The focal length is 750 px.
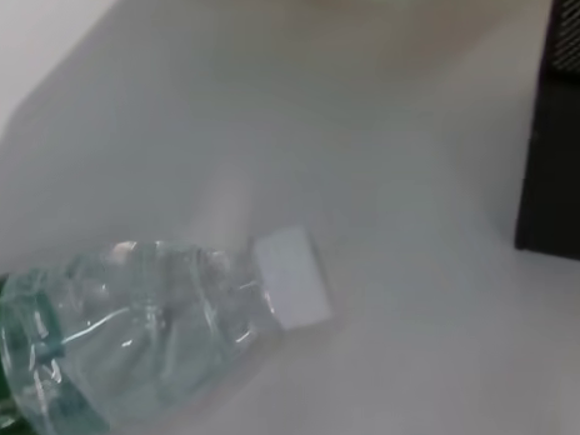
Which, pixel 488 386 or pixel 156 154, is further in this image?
pixel 156 154

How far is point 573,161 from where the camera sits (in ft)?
0.65

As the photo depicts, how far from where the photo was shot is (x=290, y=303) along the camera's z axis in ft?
0.90

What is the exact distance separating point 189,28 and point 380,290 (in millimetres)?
152

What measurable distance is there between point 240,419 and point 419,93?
5.58 inches

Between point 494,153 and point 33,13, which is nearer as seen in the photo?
point 494,153

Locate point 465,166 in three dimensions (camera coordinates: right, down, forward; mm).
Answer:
(65, -19, 282)

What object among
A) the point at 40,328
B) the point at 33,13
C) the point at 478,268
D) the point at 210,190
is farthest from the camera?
the point at 33,13

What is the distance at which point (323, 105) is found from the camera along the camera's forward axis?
306 millimetres

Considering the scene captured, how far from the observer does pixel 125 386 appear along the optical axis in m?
0.24

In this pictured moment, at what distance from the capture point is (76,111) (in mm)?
331

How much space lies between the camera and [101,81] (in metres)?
0.34

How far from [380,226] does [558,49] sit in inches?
4.73

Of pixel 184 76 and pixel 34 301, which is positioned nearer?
pixel 34 301

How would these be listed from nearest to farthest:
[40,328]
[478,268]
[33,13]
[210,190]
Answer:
[40,328], [478,268], [210,190], [33,13]

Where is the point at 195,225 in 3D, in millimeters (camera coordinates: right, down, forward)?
(-37, 3, 296)

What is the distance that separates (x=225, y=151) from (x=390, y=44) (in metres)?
0.08

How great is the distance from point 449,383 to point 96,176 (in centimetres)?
16.3

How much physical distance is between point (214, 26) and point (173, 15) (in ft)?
0.07

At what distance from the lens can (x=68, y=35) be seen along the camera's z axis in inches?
13.81

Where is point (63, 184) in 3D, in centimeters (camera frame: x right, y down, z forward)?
(-9.5, -1.4, 31.7)

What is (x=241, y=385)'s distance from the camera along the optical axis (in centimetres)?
26.6

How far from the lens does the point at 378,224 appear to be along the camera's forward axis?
280mm
